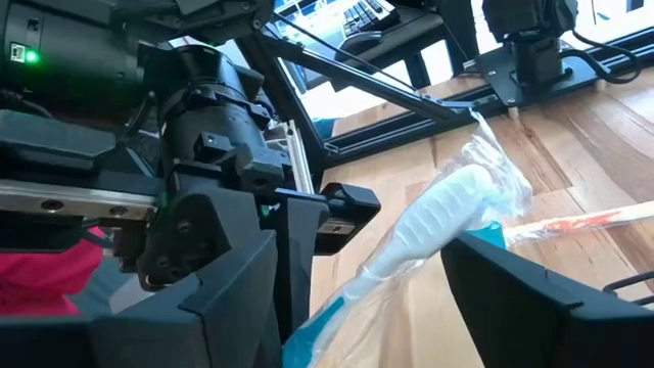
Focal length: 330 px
Estimate depth: the spot at pixel (608, 274). Use a full sentence.
Seen from the camera, the spot at pixel (608, 274) lies at a depth of 259 mm.
Tell me: the spot at pixel (218, 263) or the spot at pixel (617, 24), which is nearer the camera? Use a full sentence.
Of the spot at pixel (218, 263) and the spot at pixel (617, 24), nearest the camera position is the spot at pixel (218, 263).
distance from camera to the spot at pixel (562, 268)? Use a full sentence.
The z-distance from the camera to the spot at pixel (562, 268) is 278 mm.
Depth to the spot at pixel (294, 29), please. Use a full sentence.
The spot at pixel (294, 29) is at a depth of 492 mm.
